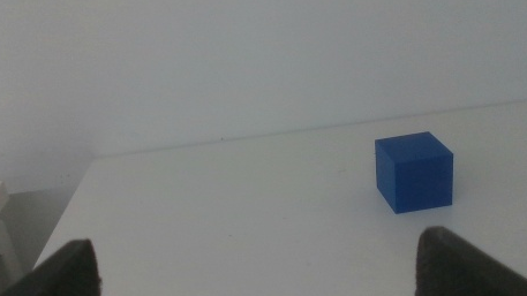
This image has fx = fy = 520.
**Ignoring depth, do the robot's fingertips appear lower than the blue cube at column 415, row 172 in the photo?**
yes

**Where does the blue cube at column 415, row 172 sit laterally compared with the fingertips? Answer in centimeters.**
13 centimeters to the right

